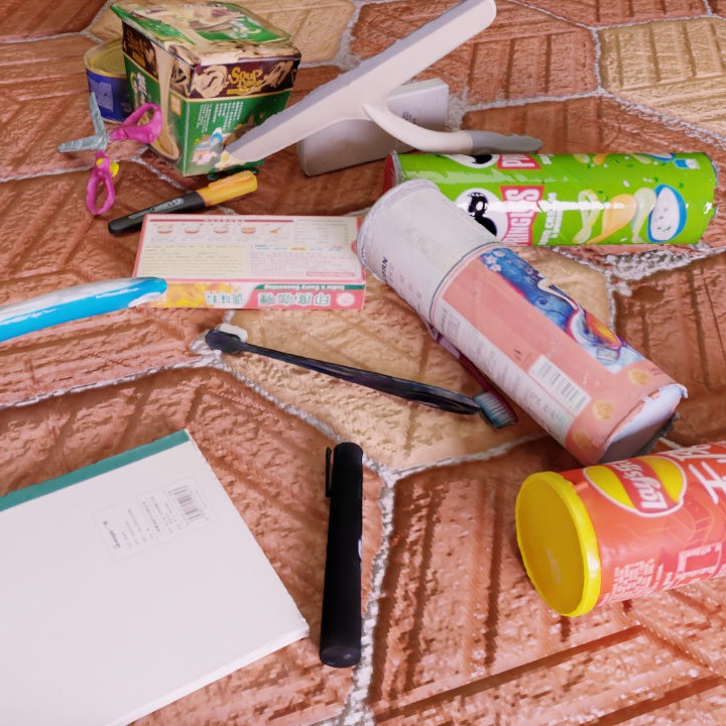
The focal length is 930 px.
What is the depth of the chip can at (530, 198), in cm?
67.7
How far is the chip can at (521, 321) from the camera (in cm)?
55.4
